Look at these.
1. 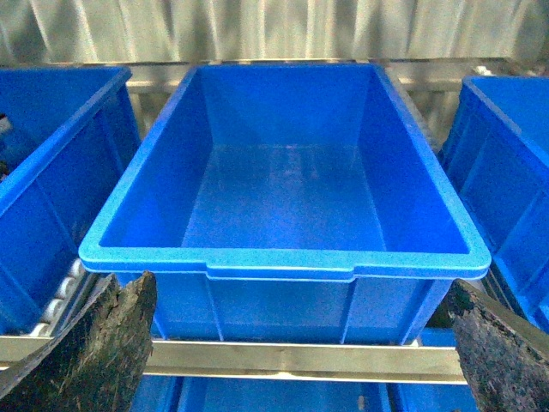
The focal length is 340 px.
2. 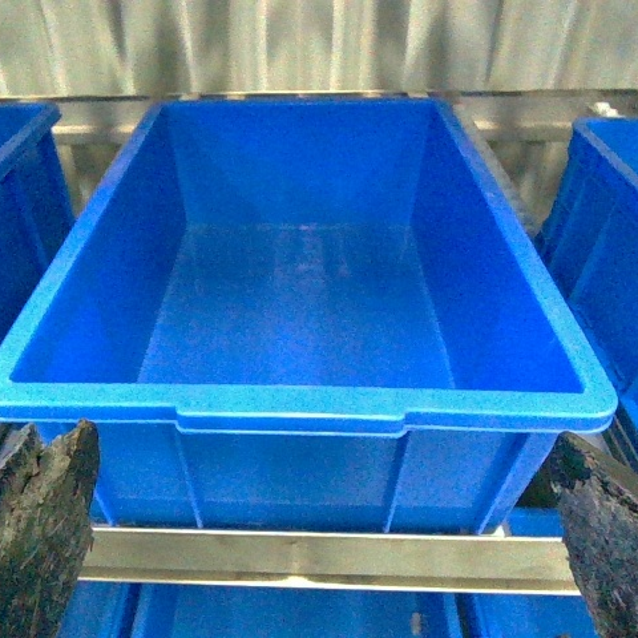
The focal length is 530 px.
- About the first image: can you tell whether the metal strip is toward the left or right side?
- right
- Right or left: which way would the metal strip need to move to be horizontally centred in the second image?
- left
